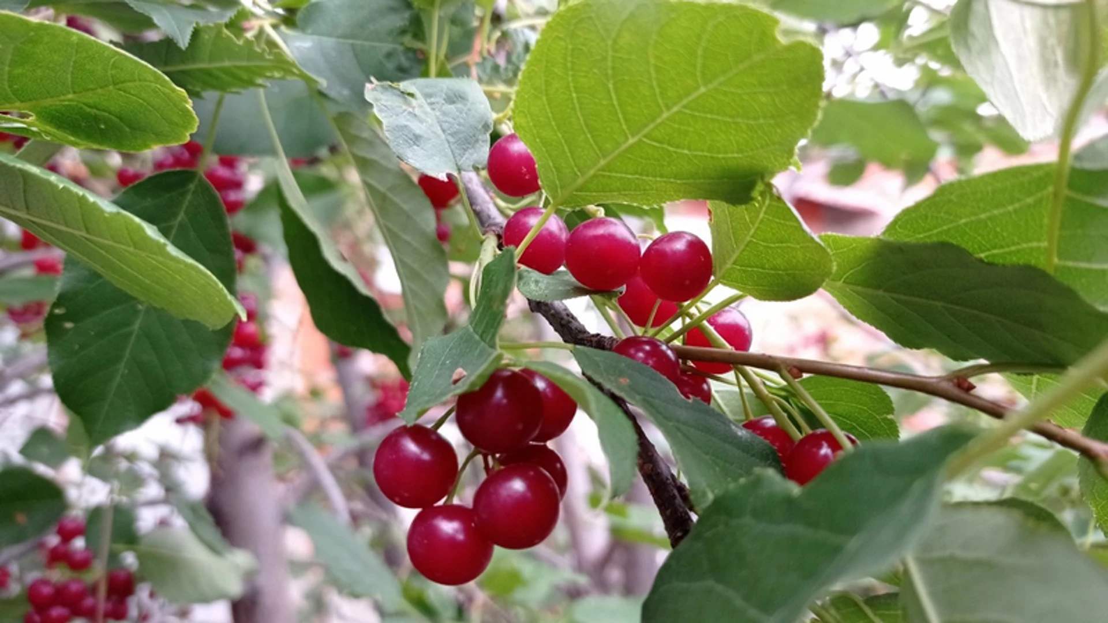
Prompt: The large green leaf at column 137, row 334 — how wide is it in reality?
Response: 3.0 cm

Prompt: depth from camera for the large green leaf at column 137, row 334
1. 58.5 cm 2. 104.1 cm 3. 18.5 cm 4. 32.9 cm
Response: 3

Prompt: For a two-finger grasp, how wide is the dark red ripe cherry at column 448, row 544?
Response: 1.1 cm

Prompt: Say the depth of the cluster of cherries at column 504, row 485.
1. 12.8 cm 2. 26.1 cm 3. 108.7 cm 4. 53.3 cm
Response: 1

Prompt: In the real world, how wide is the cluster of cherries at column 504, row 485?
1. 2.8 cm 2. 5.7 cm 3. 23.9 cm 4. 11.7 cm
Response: 1

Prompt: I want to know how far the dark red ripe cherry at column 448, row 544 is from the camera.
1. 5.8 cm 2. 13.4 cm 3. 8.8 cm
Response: 2

